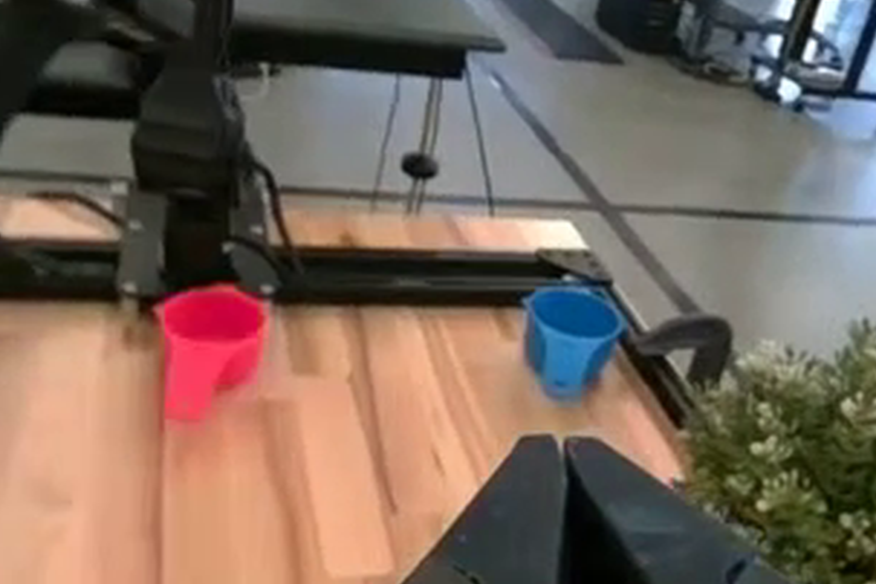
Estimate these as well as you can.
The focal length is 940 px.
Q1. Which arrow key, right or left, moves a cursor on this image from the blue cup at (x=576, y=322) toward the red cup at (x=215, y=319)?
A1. left

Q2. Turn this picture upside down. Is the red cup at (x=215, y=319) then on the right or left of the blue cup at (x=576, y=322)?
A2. right

